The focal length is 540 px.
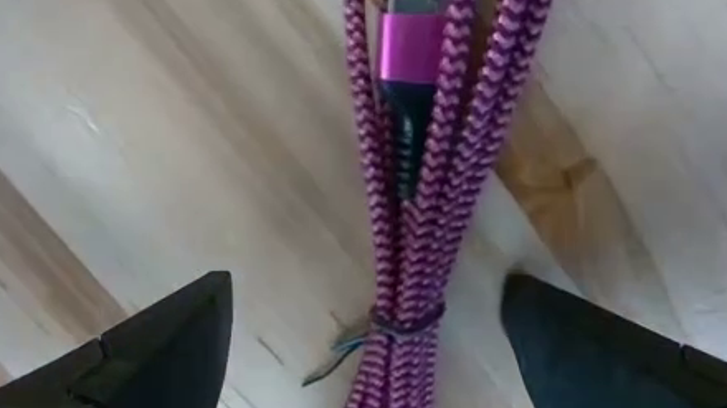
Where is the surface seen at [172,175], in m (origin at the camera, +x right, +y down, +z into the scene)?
(-0.043, -0.006, 0.117)

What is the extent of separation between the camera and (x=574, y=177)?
0.108m

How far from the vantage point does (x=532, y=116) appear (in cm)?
10.5

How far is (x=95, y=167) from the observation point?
0.390 ft

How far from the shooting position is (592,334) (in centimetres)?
8.1

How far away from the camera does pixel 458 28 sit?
88mm

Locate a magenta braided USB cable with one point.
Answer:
[432, 161]

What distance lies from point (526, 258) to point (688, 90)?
1.68 inches

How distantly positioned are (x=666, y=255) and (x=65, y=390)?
109 millimetres

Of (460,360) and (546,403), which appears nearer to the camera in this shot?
(546,403)

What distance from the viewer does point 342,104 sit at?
108 millimetres

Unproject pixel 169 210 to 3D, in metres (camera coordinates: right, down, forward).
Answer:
(-0.045, 0.002, 0.120)

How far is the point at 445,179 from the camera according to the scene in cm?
9.6

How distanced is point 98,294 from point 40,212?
0.080 feet

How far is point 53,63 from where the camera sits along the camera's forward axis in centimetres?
11.2

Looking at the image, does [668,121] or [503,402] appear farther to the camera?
[503,402]

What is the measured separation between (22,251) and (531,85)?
12.5cm
